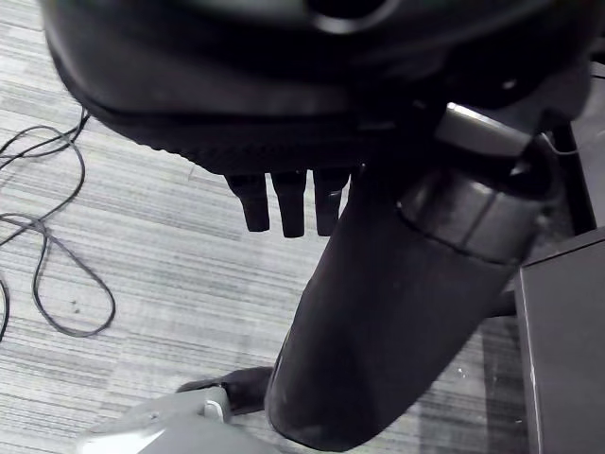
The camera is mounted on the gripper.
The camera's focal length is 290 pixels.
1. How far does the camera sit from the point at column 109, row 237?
The estimated depth of the point at column 109, row 237 from the camera is 598 mm.
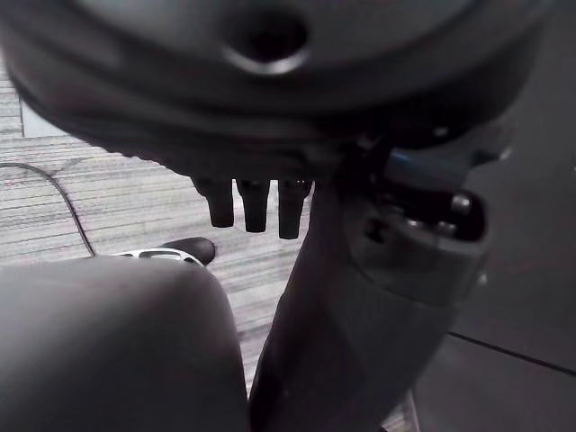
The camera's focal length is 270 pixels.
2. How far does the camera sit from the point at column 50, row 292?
The estimated depth of the point at column 50, row 292 from the camera is 75 mm.
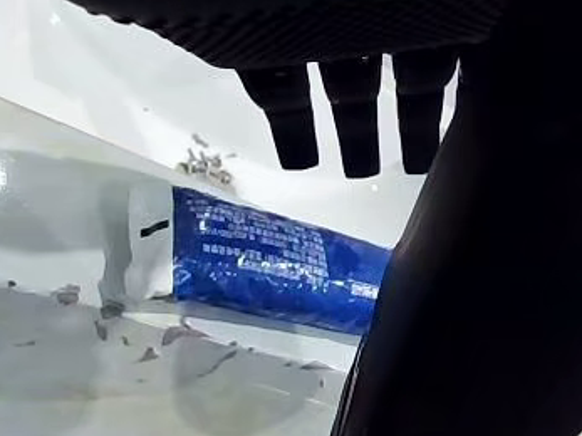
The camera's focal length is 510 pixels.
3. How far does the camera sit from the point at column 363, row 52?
The estimated depth of the point at column 363, row 52 from the camera is 76 mm.
